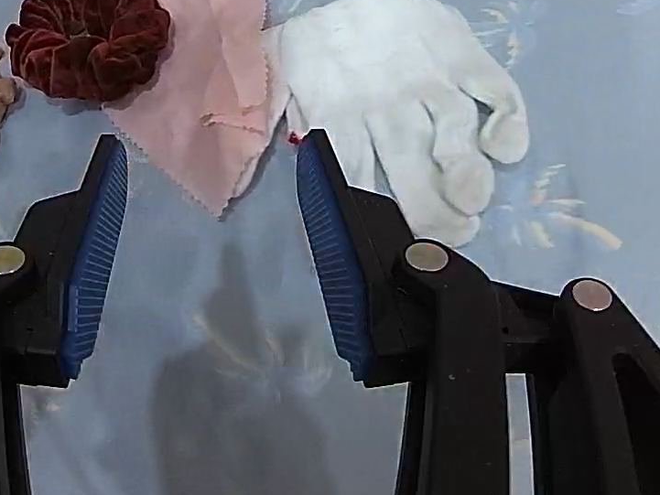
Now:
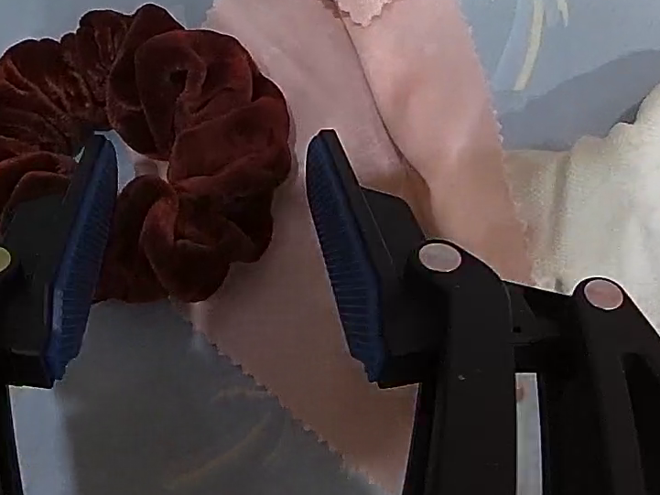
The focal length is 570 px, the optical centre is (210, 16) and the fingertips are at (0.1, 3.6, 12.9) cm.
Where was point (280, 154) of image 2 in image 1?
[161, 31]
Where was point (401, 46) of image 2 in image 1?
out of view
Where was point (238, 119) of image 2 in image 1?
[142, 14]
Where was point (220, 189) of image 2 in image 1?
[131, 43]
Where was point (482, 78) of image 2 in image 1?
[264, 4]
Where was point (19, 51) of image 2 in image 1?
out of view
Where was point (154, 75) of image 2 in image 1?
out of view
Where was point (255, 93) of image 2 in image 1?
[153, 7]
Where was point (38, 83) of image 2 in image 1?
[49, 6]
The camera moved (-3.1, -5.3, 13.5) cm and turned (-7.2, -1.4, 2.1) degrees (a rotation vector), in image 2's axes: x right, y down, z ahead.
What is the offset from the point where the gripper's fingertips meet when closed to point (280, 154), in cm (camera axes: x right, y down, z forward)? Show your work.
Match in image 1: (161, 31)
Lens distortion: small
Corrected for the turn = (161, 31) rotated by (7.2, 1.4, -2.1) degrees = (174, -39)
Parallax in y = -39 - 154 = -193 px
Pixels from centre = -39 - 16 = -55 px
Depth = (focal length * move down - pixels from centre * move ahead) / parallax = (570 * (-5.3) - (-55) * 13.5) / (-193) = (-3021 - (-742.5)) / (-193) = -2278.5 / (-193) = 11.8 cm
Right of the camera = (x - centre x) * depth / focal length = (280 - 210) * 11.8 / 570 = 1.4 cm
Down from the camera = (y - centre y) * depth / focal length = (154 - 16) * 11.8 / 570 = 2.9 cm
From the fingertips = (right, down, depth) - fingertips = (1.4, 2.9, 11.8) - (0.1, 3.6, 12.9) = (1.3, -0.7, -1.1) cm
Is that point where the fingertips would close? yes
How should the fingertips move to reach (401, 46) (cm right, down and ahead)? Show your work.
Match in image 1: out of view, so can't triangulate
Depth: about 12.9 cm
Right of the camera: about 4.5 cm
Down from the camera: about 0.7 cm
From the fingertips = (right, down, depth) - fingertips = (4.5, 0.7, 12.9) - (0.1, 3.6, 12.9) = (4.4, -2.9, 0.0) cm
Is that point where the fingertips would close? no
